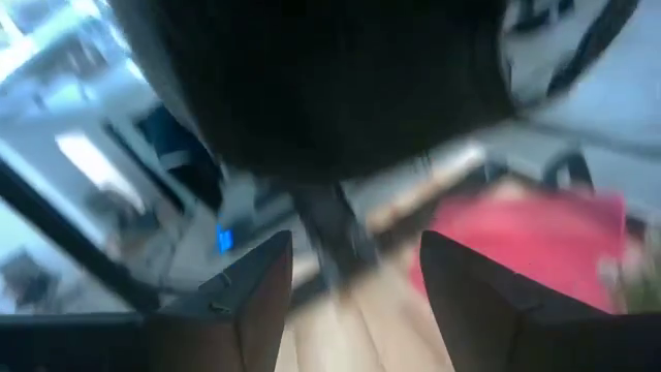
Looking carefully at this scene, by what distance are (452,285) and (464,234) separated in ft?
1.901

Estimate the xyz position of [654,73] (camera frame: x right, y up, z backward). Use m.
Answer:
(2.030, 0.713, -2.063)

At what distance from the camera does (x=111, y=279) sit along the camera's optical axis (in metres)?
0.590

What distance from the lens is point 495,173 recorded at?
694 mm

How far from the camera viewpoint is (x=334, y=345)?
573mm

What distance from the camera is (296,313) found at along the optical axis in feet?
2.274

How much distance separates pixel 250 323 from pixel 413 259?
24.12 inches

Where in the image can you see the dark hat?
[309,84]

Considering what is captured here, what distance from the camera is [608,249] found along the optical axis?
452 mm

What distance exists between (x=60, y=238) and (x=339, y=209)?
500 mm

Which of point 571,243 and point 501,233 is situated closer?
point 571,243

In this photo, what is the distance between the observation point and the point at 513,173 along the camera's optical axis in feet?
2.176

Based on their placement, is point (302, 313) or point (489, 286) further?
point (302, 313)

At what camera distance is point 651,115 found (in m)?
1.798

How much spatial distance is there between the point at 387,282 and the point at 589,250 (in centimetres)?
31.5

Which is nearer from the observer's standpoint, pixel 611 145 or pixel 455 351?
pixel 455 351

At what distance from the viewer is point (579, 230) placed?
0.495m

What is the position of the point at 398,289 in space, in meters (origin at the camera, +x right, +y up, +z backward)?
(0.126, -0.181, -0.597)
